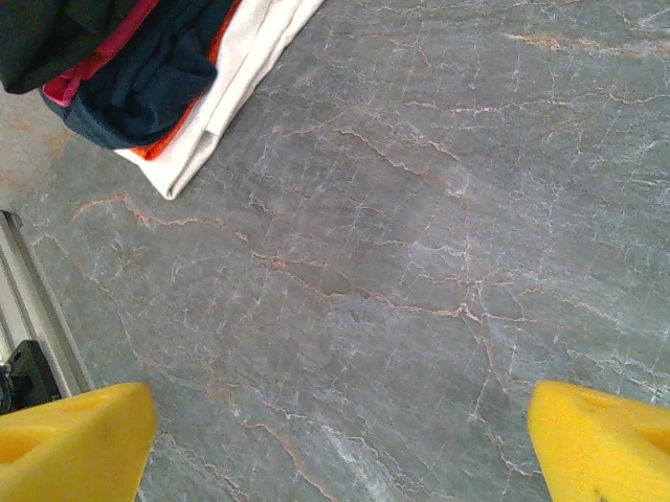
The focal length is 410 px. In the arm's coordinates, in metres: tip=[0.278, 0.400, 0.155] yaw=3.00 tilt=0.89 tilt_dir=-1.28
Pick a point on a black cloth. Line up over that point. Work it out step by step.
Black cloth: at (138, 96)
Where the gripper would land: (462, 392)
Gap right in the picture ~ -0.200 m
Gap up in the picture ~ 0.205 m
Picture right, in the arm's axes = (cos(yaw), sin(yaw)) = (cos(3.00), sin(3.00)) = (-0.990, 0.141)
Picture up, in the arm's axes = (-sin(yaw), cos(yaw)) = (-0.141, -0.990)
Move = gap right * picture right + gap up * picture up = -0.200 * (-0.990, 0.141) + 0.205 * (-0.141, -0.990) = (0.169, -0.231) m
Target = tip + move = (0.278, 0.400) + (0.169, -0.231) = (0.447, 0.169) m
Length of the move = sqrt(0.169**2 + (-0.231)**2) = 0.286 m
Lined up before the move (within 0.02 m)? 0.286 >= 0.02, so no
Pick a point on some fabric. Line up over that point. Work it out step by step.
Fabric: at (264, 26)
Where the gripper would land: (462, 392)
Gap right in the picture ~ -0.122 m
Gap up in the picture ~ 0.272 m
Picture right, in the arm's axes = (cos(yaw), sin(yaw)) = (cos(3.00), sin(3.00)) = (-0.990, 0.141)
Picture up, in the arm's axes = (-sin(yaw), cos(yaw)) = (-0.141, -0.990)
Move = gap right * picture right + gap up * picture up = -0.122 * (-0.990, 0.141) + 0.272 * (-0.141, -0.990) = (0.082, -0.286) m
Target = tip + move = (0.278, 0.400) + (0.082, -0.286) = (0.360, 0.114) m
Length of the move = sqrt(0.082**2 + (-0.286)**2) = 0.298 m
Lined up before the move (within 0.02 m)? 0.298 >= 0.02, so no
